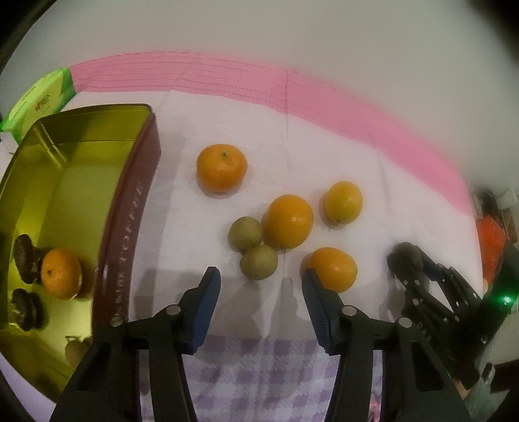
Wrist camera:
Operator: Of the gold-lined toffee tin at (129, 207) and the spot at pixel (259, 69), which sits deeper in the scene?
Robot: The spot at pixel (259, 69).
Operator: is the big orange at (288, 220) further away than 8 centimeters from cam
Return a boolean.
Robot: True
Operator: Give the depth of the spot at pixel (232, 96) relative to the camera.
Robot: 21.6 centimeters.
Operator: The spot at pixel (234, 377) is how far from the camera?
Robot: 10.8 centimeters.
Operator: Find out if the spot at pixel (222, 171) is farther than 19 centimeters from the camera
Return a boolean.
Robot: False
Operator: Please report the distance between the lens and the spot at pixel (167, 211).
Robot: 14.5 centimeters.
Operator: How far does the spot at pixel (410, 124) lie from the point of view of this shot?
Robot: 32.3 centimeters.
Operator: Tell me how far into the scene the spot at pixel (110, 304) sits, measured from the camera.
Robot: 8.3 centimeters.
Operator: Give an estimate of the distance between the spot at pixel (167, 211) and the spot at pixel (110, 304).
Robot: 8.4 centimeters.
